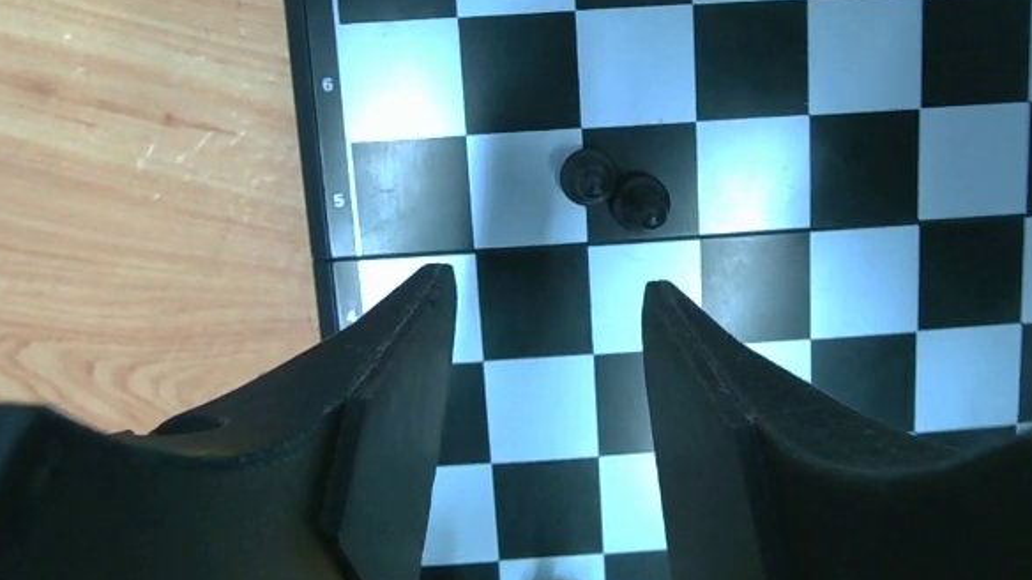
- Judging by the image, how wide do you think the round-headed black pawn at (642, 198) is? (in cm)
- Somewhere near 1.6 cm.
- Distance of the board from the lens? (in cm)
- Depth: 21.2 cm.
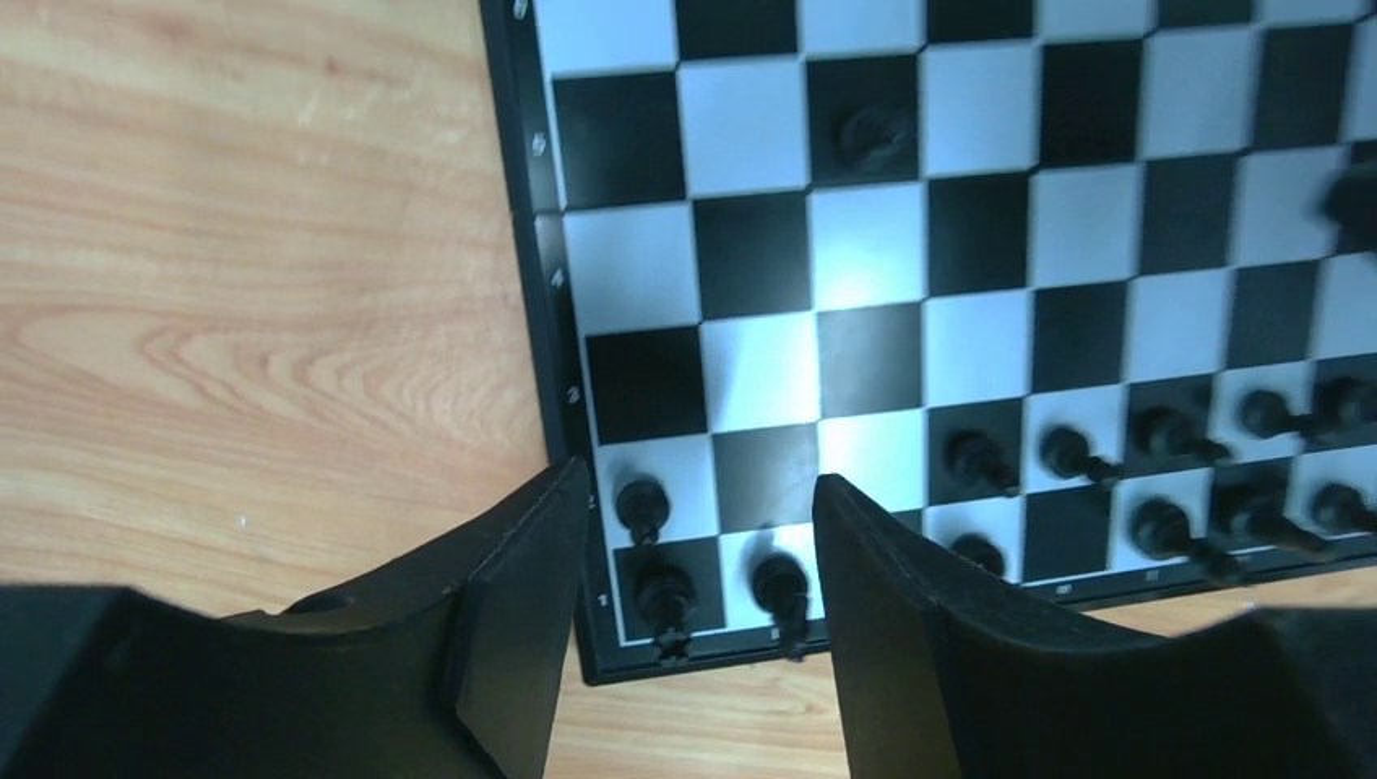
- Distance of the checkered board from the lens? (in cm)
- Depth: 19.2 cm.
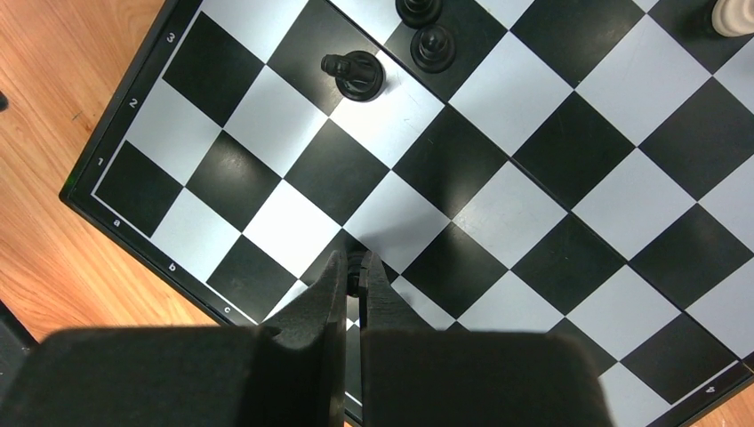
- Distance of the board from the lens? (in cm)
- Depth: 14.4 cm.
